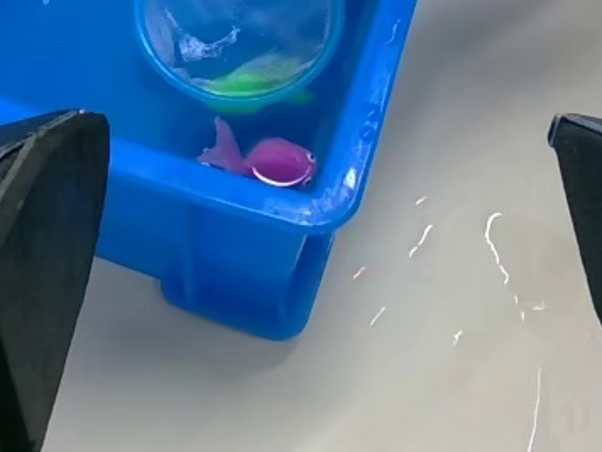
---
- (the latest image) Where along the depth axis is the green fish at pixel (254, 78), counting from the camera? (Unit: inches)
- Seen from the camera, the green fish at pixel (254, 78) lies at a depth of 9.3 inches.
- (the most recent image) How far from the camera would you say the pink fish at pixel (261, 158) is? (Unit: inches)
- Relative to the camera, the pink fish at pixel (261, 158) sits at a depth of 9.2 inches.
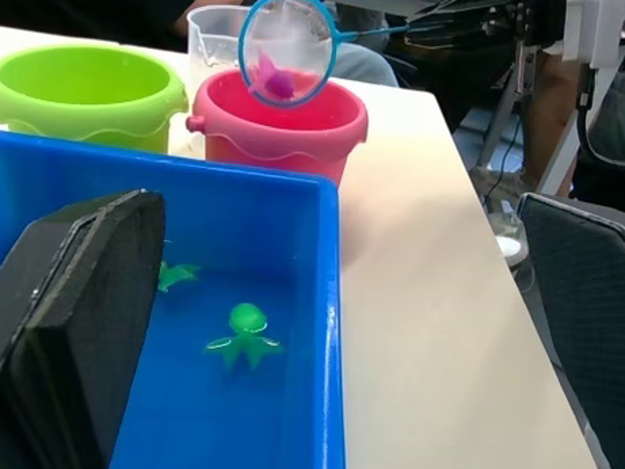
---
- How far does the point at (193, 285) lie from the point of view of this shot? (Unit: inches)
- The depth of the point at (193, 285) is 12.3 inches.
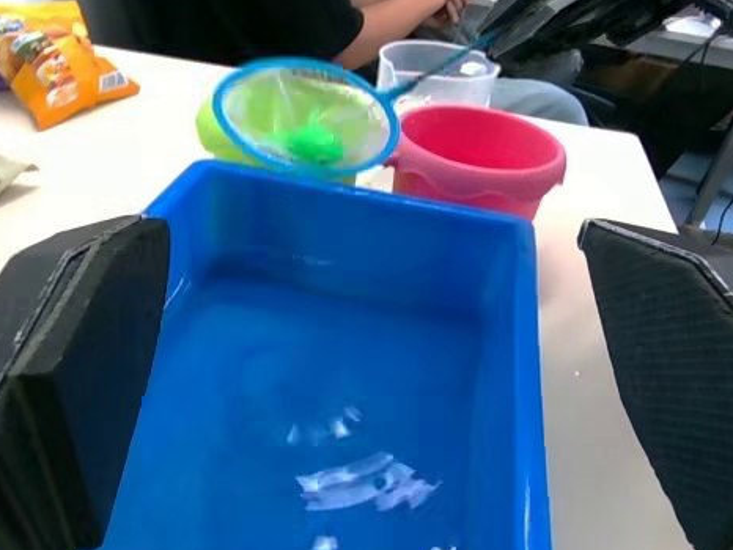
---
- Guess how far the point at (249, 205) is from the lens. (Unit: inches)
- The point at (249, 205) appears at a camera distance of 13.6 inches.
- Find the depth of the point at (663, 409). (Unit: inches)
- The estimated depth of the point at (663, 409) from the camera is 3.1 inches.
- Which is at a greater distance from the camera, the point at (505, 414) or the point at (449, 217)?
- Of the point at (505, 414) and the point at (449, 217), the camera is farther from the point at (449, 217).
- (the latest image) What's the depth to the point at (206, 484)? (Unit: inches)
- Looking through the camera, the point at (206, 484) is about 10.3 inches away.
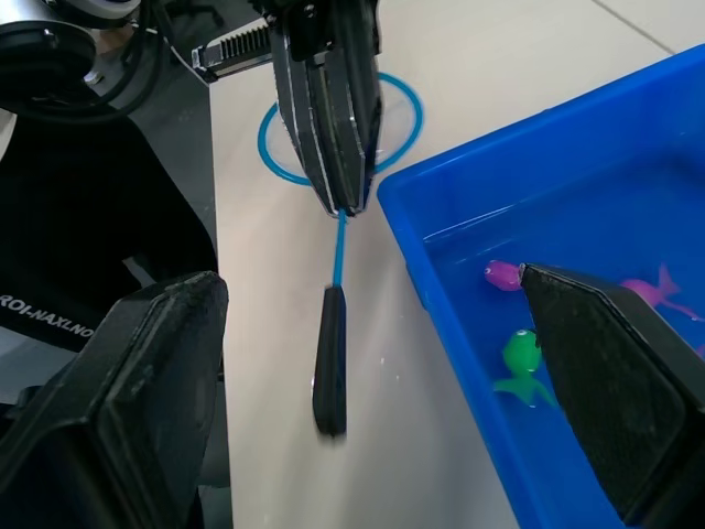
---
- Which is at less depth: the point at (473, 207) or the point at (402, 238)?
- From the camera's viewpoint, the closer of the point at (473, 207) and the point at (402, 238) is the point at (402, 238).
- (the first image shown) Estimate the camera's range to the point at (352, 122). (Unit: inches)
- The z-distance from the camera to the point at (352, 122) is 7.2 inches.
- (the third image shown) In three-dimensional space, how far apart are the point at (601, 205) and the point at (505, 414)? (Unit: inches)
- The direct distance between the point at (601, 205) and the point at (505, 414) works out to 13.8 inches.
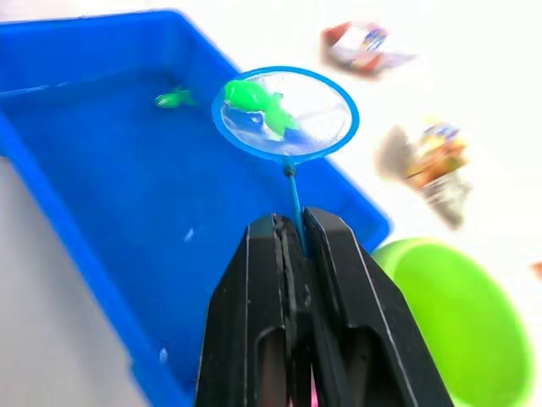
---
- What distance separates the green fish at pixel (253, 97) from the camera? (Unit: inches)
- Looking through the camera, the green fish at pixel (253, 97) is about 7.1 inches away.
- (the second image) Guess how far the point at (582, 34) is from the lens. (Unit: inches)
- The point at (582, 34) has a depth from the camera of 14.2 inches.
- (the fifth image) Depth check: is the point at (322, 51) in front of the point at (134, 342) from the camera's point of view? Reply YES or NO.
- NO
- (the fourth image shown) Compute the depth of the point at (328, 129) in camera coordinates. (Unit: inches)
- The distance from the camera to the point at (328, 129) is 5.5 inches.
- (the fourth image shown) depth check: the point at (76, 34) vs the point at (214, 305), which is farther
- Looking at the point at (76, 34) and the point at (214, 305), the one further back is the point at (76, 34).
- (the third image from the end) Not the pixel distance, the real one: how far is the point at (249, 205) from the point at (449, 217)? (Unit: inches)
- Measured in 3D, the distance from the point at (249, 205) to the point at (449, 217) is 4.4 inches.
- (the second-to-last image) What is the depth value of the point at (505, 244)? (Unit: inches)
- The distance between the lens and the point at (505, 244) is 10.5 inches.
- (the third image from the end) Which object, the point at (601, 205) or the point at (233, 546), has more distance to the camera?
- As for the point at (601, 205) and the point at (233, 546), the farther away is the point at (601, 205).
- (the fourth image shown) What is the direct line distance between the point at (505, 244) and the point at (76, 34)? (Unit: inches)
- distance from the point at (505, 244) to the point at (76, 34) is roughly 11.1 inches
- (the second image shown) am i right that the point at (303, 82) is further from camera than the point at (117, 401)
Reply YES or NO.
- YES
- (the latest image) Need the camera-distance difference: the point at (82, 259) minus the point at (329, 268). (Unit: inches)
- From the camera, the point at (82, 259) is more distant than the point at (329, 268) by 3.8 inches.
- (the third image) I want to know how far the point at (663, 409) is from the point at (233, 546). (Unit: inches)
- The point at (233, 546) lies at a distance from the point at (663, 409) of about 8.1 inches.
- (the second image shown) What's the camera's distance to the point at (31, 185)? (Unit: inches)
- In camera coordinates, the point at (31, 185) has a depth of 11.8 inches.
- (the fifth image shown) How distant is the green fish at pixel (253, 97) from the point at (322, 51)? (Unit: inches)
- Going straight from the point at (322, 51) to the green fish at pixel (253, 97) covers 15.2 inches.
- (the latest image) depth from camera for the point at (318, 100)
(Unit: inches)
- The point at (318, 100) appears at a camera distance of 7.4 inches.
